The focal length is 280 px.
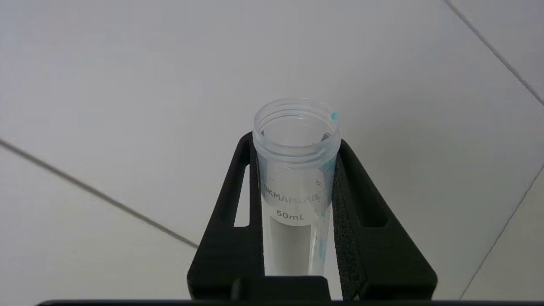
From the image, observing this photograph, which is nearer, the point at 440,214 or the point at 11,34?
the point at 11,34

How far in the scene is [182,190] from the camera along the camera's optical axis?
0.30m

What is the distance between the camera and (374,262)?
0.07 m

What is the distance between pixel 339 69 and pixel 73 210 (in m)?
0.33

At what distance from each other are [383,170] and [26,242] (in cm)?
40.8

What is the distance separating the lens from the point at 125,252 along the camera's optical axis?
302 mm

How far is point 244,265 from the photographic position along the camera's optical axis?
6.8 cm

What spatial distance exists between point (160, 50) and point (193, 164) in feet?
0.40

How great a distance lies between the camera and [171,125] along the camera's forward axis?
0.974 ft

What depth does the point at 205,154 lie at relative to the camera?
0.31 meters

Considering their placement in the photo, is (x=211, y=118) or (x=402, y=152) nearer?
(x=211, y=118)

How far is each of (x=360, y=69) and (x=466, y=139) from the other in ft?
0.60

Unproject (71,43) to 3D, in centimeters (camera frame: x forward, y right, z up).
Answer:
(27.0, -19.8, 10.7)

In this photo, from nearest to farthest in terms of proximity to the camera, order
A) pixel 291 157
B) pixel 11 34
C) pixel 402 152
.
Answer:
1. pixel 291 157
2. pixel 11 34
3. pixel 402 152

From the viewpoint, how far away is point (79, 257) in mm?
297

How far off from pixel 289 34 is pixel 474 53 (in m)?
0.25

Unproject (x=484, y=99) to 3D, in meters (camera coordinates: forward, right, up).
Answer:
(0.375, 0.286, 0.071)

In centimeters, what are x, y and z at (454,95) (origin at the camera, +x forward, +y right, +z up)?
(36.3, 23.8, 7.5)

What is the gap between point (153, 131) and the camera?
11.58 inches

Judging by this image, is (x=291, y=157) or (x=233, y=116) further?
(x=233, y=116)

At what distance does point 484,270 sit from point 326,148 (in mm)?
457

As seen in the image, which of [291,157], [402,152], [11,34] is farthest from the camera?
[402,152]

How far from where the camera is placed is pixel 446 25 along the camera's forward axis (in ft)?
1.14
